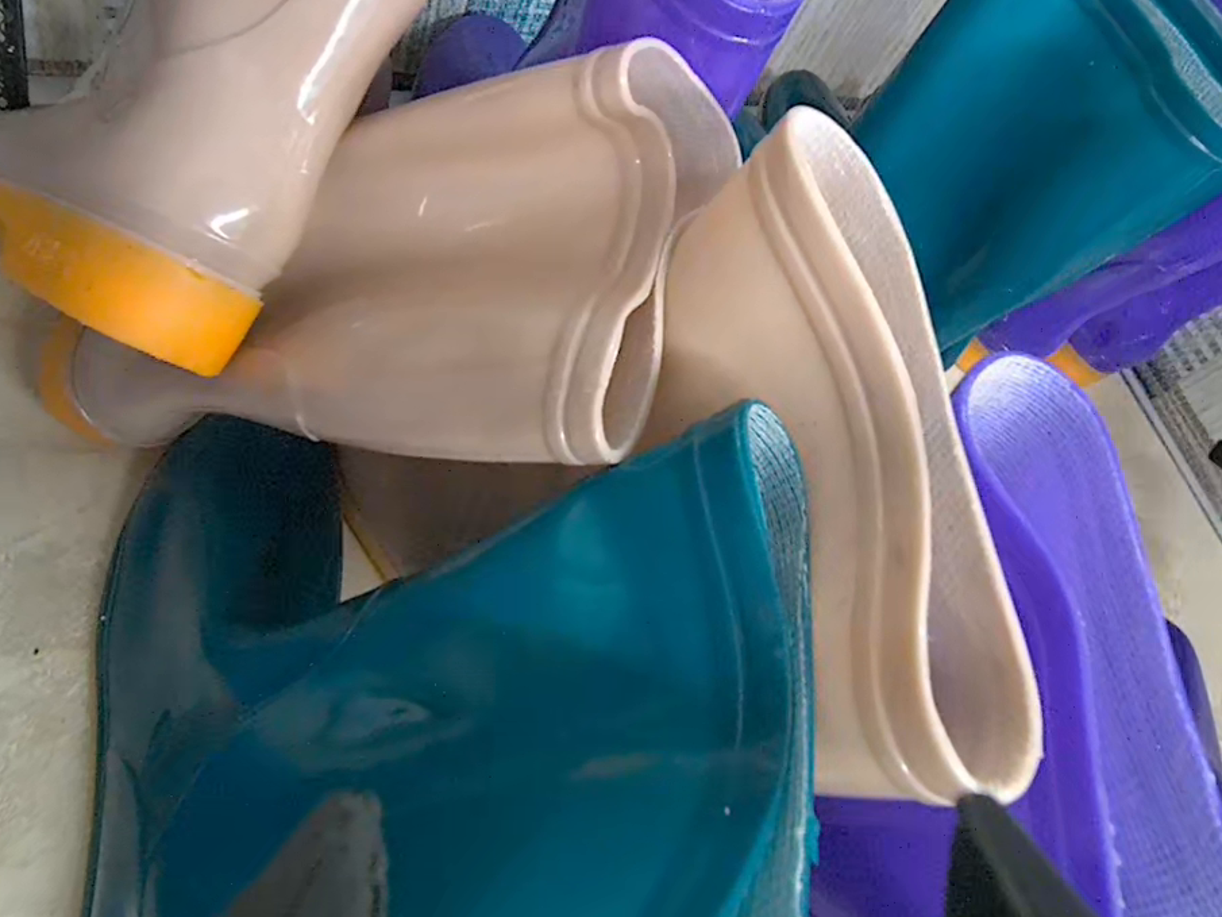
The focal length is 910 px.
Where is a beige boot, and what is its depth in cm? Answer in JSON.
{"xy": [455, 331], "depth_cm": 27.4}
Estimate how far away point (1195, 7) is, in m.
0.443
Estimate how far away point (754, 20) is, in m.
0.281
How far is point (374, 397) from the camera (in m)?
0.281
